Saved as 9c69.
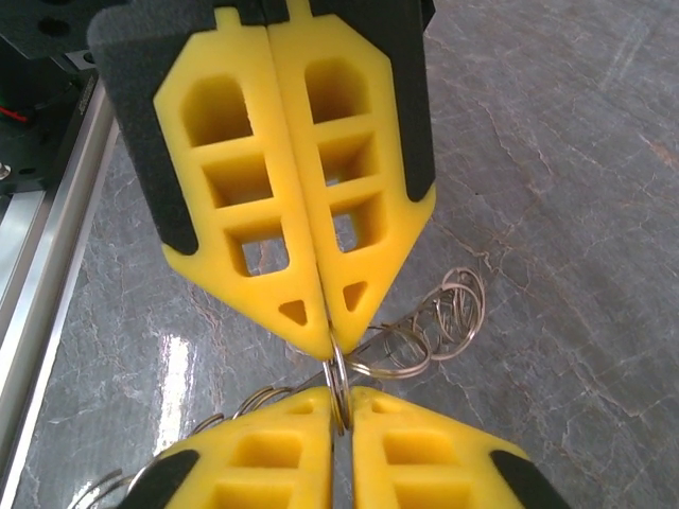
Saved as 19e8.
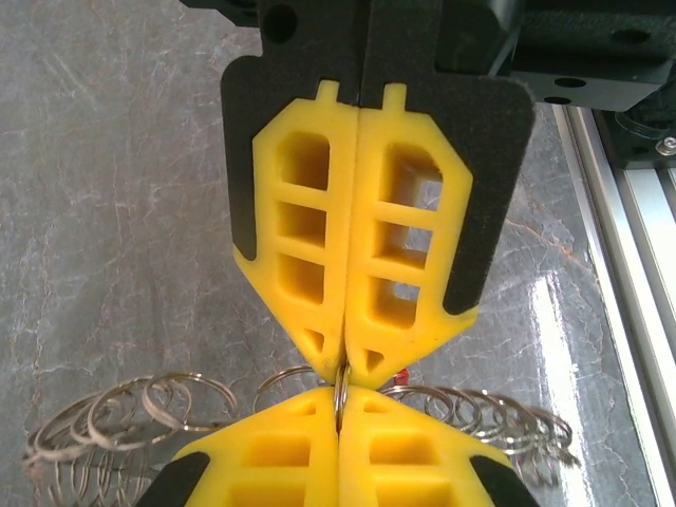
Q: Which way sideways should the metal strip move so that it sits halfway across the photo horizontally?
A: left
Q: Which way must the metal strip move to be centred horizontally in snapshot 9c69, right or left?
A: right
